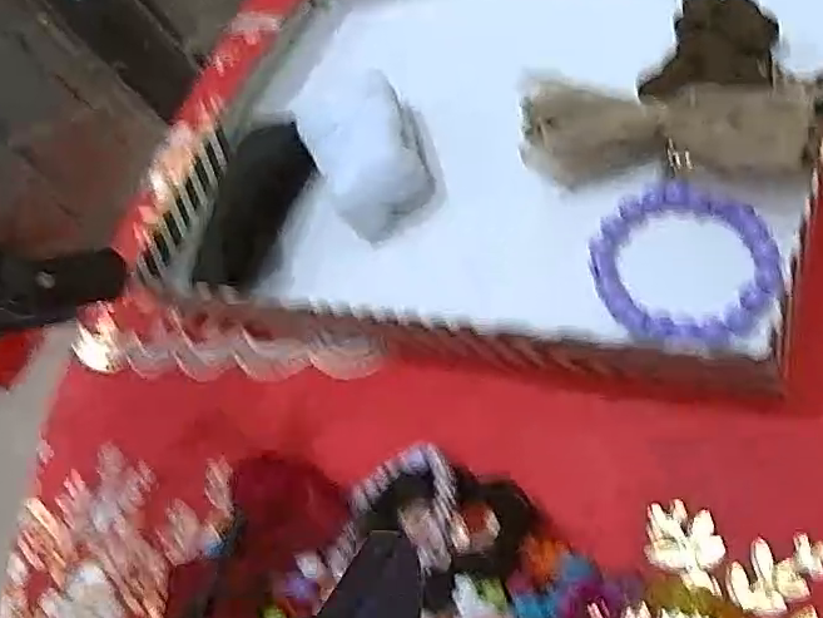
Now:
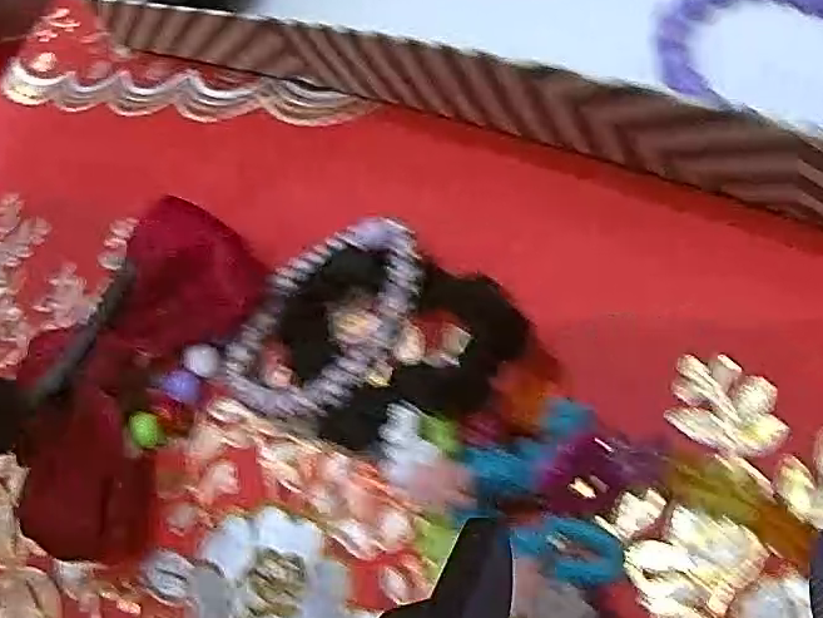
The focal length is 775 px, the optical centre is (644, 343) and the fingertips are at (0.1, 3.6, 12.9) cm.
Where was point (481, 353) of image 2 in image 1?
[509, 531]
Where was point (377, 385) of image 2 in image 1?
[443, 567]
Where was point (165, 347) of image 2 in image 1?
[282, 562]
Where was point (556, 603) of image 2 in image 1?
out of view
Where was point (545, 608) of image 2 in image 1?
out of view
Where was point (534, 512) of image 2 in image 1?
out of view
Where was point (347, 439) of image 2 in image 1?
[429, 605]
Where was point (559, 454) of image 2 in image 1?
[573, 591]
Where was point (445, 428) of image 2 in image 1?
[493, 586]
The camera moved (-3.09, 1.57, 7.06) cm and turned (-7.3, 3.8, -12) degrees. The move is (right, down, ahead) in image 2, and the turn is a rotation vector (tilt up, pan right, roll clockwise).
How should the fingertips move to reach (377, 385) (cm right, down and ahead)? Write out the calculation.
In image 1: (443, 567)
Lens distortion: too large to triangulate
Depth ≈ 16.4 cm
Right of the camera ≈ -5.9 cm
Down from the camera ≈ 0.9 cm
From the fingertips = (right, down, depth) - fingertips = (-5.9, 0.9, 16.4) - (0.1, 3.6, 12.9) = (-6.0, -2.7, 3.5) cm
Between the fingers? no
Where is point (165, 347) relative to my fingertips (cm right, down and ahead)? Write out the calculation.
In image 1: (282, 562)
Lens distortion: too large to triangulate
Depth ≈ 17.9 cm
Right of the camera ≈ -12.8 cm
Down from the camera ≈ 0.1 cm
From the fingertips = (right, down, depth) - fingertips = (-12.8, 0.1, 17.9) - (0.1, 3.6, 12.9) = (-12.9, -3.5, 5.0) cm
Between the fingers? no
